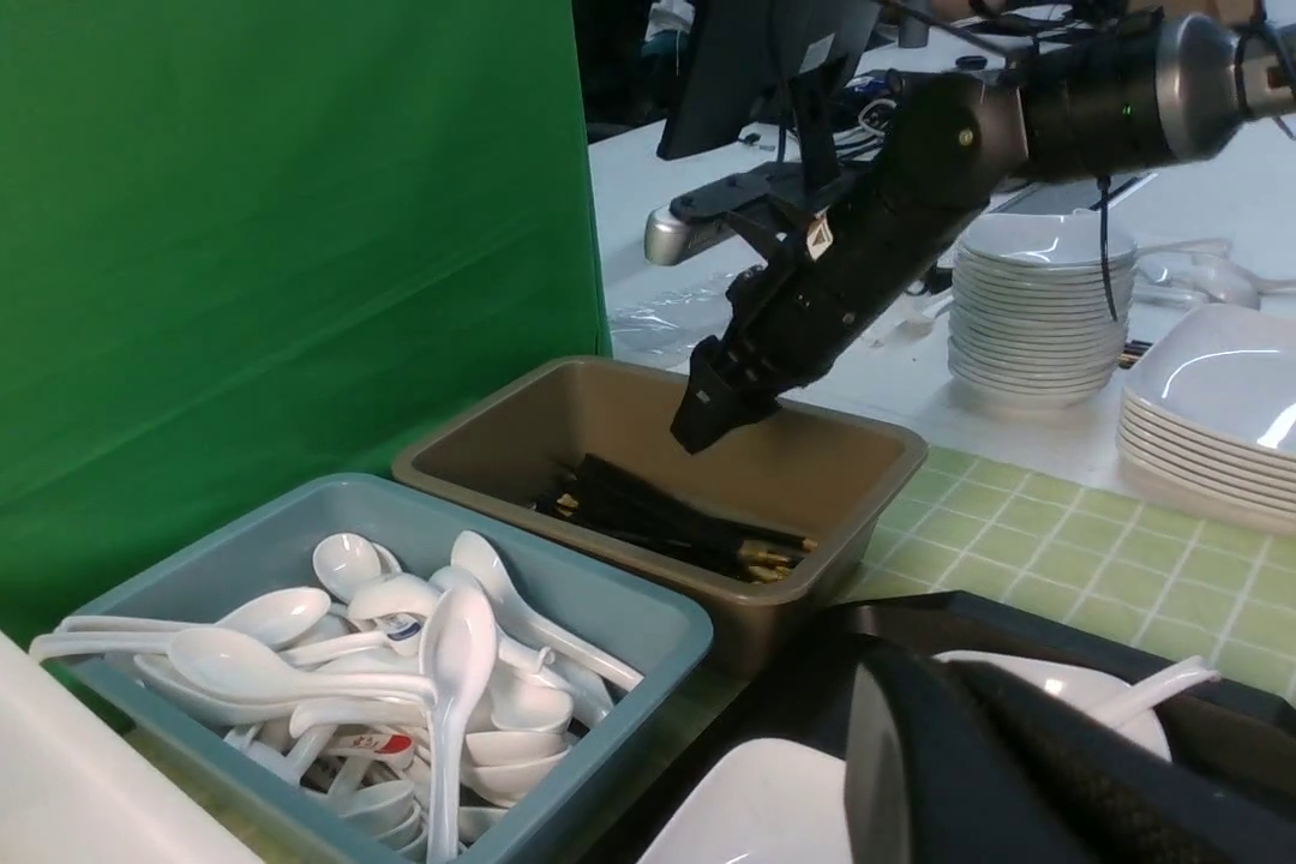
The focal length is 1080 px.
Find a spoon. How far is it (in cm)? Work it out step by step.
Pixel: (472, 556)
Edges: (453, 546), (602, 677)
Size in pixels = √((602 - 453)² + (677 - 546)²) = 198 px
Physical size ≈ 11.9 cm
Distance from the camera = focal length · physical size / size in pixels = 1080 · 11.9 / 198 = 64.9 cm
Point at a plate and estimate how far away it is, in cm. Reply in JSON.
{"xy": [760, 814], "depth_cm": 54.6}
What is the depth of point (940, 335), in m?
1.101
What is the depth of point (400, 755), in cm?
55.5
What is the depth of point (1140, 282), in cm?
116.6
